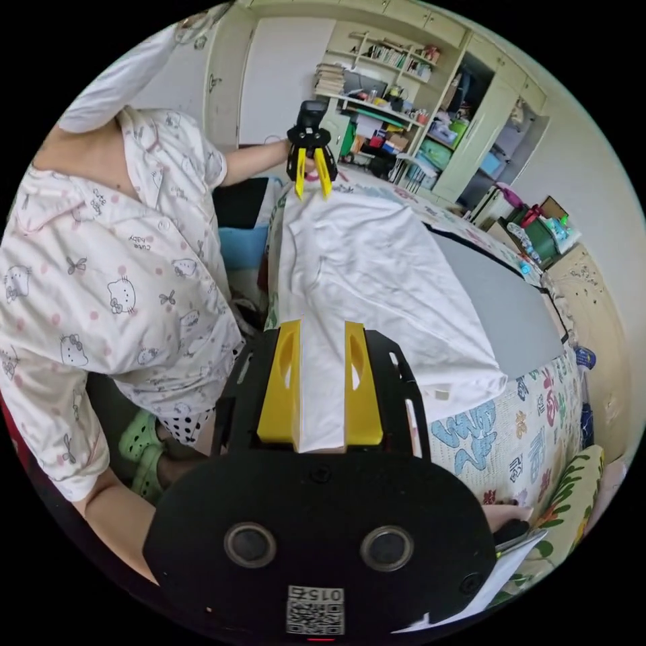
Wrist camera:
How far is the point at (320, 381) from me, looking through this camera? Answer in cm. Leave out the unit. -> 23.6
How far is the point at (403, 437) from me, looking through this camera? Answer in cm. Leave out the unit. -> 5.7
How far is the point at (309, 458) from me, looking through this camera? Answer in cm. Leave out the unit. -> 4.8
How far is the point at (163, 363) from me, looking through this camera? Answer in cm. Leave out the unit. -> 27.5
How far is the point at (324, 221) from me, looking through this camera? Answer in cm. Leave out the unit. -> 39.5
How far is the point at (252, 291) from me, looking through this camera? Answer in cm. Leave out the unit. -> 93.1
